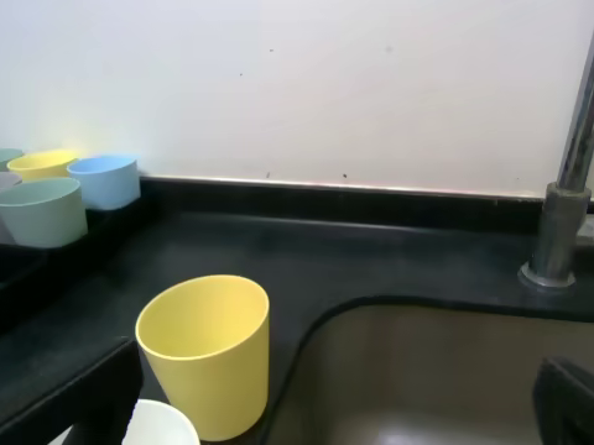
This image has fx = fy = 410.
The side-to-side move that centers the gripper on the faucet at (566,223) is 19.4 centimetres to the right.
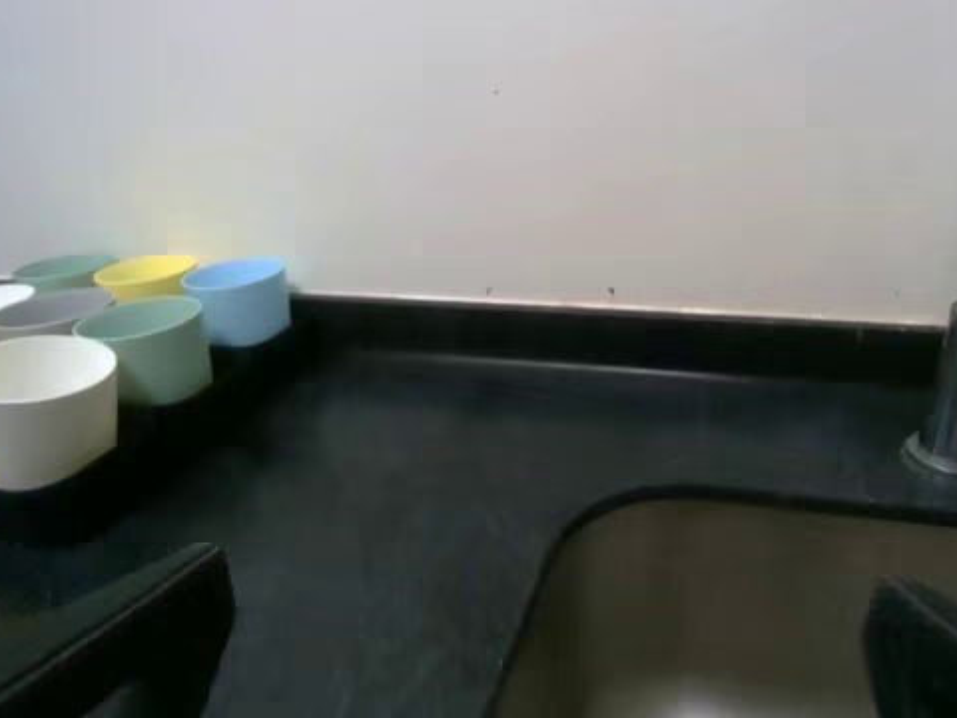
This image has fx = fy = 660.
The side-to-side move that centers the gripper on the faucet at (946,449) is 22.0 centimetres to the right.
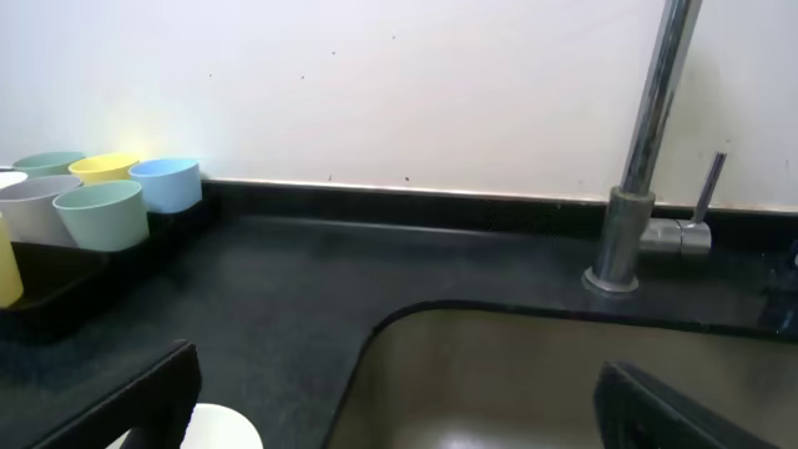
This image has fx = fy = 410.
The side-to-side move that centers the gripper on the faucet is 19.2 centimetres to the right.
